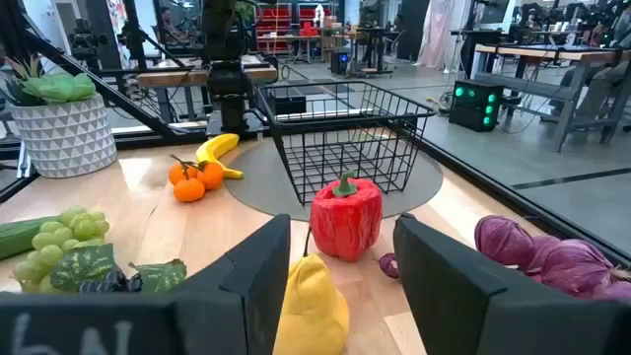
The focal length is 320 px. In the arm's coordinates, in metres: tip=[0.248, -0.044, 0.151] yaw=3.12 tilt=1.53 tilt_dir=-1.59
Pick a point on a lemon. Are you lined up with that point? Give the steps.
Lemon: at (311, 306)
Going straight down, the gripper lands: below the image
Gap right in the image: about -0.018 m
Gap up in the image: about 0.071 m
Image right, in the arm's axes = (cos(yaw), sin(yaw)) = (cos(3.12), sin(3.12)) = (-1.000, 0.022)
Image up, in the arm's axes = (-sin(yaw), cos(yaw)) = (-0.022, -1.000)
Move = gap right * image right + gap up * image up = -0.018 * (-1.000, 0.022) + 0.071 * (-0.022, -1.000) = (0.016, -0.071) m
New position = tip + move = (0.248, -0.044) + (0.016, -0.071) = (0.264, -0.115) m
Length of the move = sqrt(0.016^2 + (-0.071)^2) = 0.073 m
Lined up (within 0.02 m)? 0.073 >= 0.02, so no
